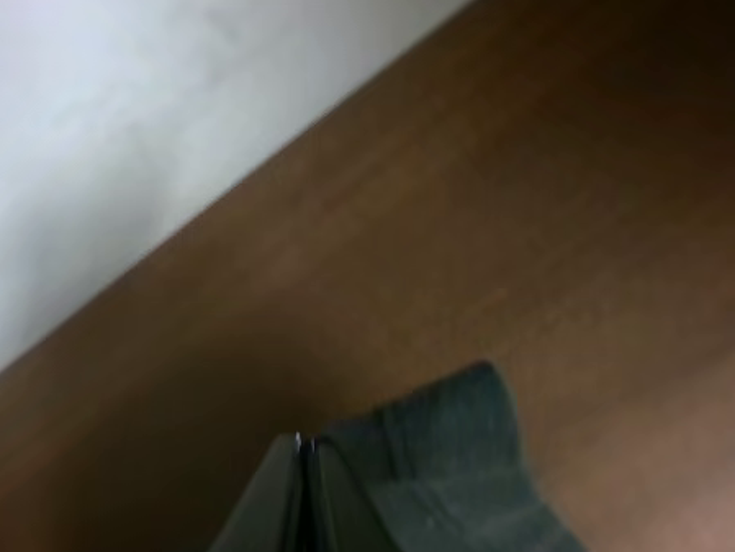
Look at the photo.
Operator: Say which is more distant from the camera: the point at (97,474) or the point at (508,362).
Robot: point at (97,474)
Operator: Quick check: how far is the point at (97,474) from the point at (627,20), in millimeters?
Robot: 714
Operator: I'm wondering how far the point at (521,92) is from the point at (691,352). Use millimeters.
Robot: 282
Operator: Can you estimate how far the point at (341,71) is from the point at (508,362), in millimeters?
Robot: 348
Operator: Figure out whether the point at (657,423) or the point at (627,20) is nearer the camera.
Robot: point at (657,423)
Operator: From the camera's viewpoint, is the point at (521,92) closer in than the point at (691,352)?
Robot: no
